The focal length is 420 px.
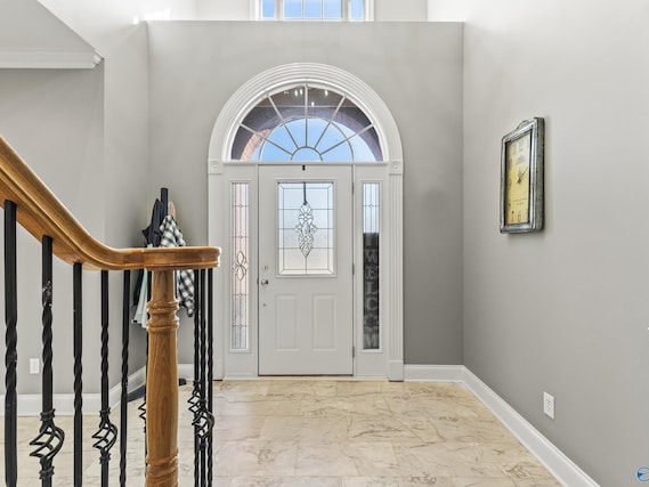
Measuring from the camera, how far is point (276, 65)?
366 cm

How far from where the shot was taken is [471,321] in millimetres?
3465

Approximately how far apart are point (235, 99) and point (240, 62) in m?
0.33

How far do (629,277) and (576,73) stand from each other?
101cm

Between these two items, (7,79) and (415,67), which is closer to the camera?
(7,79)

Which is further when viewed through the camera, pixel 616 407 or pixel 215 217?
pixel 215 217

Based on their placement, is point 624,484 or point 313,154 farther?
point 313,154

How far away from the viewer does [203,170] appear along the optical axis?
3.66m

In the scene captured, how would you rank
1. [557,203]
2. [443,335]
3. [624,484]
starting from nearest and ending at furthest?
[624,484], [557,203], [443,335]

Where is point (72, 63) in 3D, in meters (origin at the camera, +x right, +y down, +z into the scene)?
(-1.70, -1.22, 2.88)

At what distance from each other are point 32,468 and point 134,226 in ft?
5.64

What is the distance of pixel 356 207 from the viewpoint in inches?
146

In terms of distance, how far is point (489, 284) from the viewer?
3098 mm

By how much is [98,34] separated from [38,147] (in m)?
0.89

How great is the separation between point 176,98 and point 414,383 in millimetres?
3179

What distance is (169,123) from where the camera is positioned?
3650mm

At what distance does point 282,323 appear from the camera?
373 cm

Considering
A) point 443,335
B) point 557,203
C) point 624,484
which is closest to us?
point 624,484

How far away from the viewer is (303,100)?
12.3 feet

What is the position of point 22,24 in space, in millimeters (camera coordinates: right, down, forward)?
(-1805, -1308, 2543)

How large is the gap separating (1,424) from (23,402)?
17 centimetres

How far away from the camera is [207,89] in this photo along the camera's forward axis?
367 cm

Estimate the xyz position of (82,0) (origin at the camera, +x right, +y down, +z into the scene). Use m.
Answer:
(-1.51, -1.51, 2.65)
